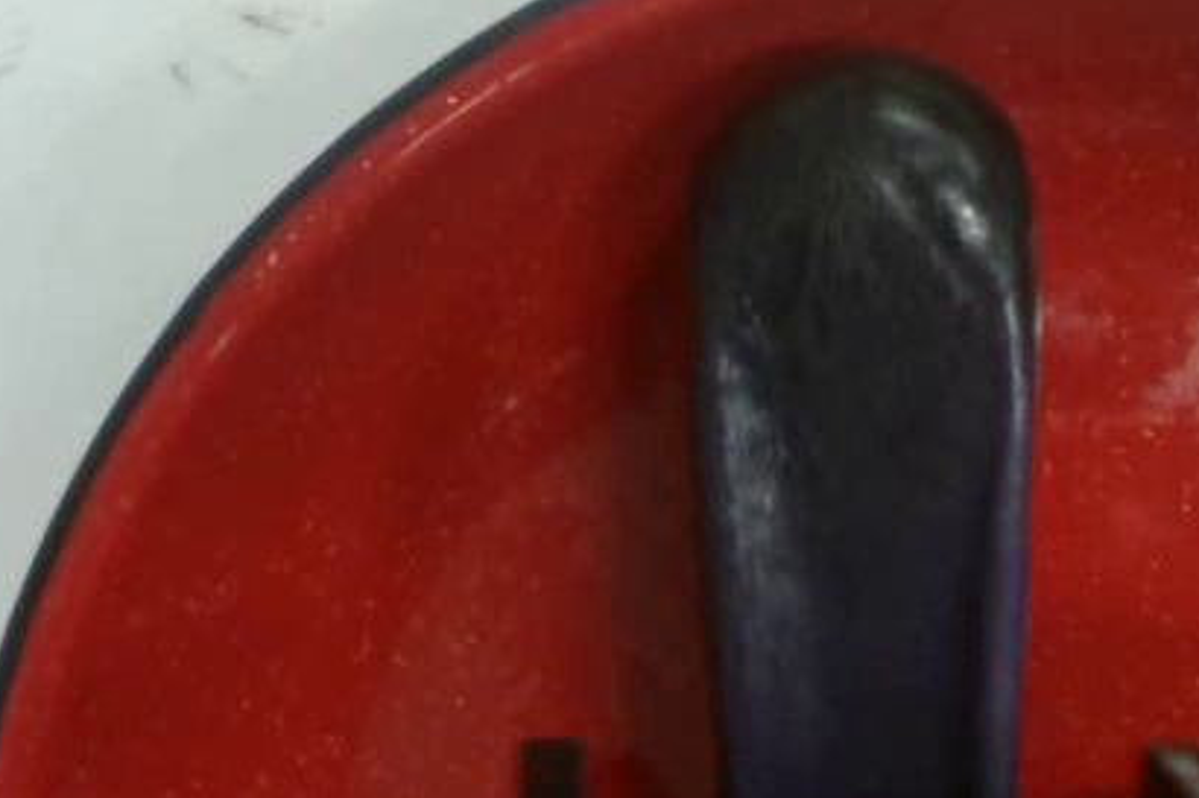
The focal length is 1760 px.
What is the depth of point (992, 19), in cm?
20.3
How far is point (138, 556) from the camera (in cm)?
21.4
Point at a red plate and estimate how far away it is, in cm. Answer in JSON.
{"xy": [364, 507], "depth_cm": 22.7}
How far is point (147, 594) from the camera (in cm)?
21.6
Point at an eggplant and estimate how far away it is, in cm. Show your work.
Pixel: (864, 562)
Opposite edges: (706, 571), (1024, 571)
Apparent span = 1024 - 706 = 318 px
Physical span ~ 3.4 cm
Distance from the camera = focal length * physical span / apparent span = 1760 * 3.4 / 318 = 18.8 cm
